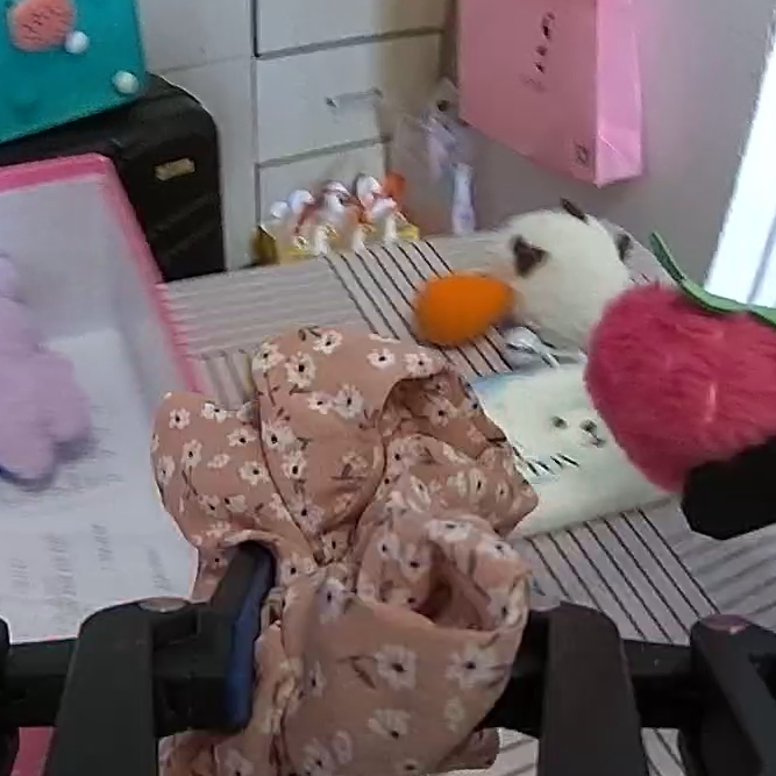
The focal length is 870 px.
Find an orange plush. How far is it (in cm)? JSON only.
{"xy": [455, 311], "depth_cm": 45.3}
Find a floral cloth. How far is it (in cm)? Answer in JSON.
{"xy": [365, 462], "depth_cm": 14.3}
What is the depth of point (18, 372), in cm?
36.2
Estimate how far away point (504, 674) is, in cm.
9.6
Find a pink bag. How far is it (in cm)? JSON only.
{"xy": [546, 16], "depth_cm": 99.7}
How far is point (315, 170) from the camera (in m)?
1.381
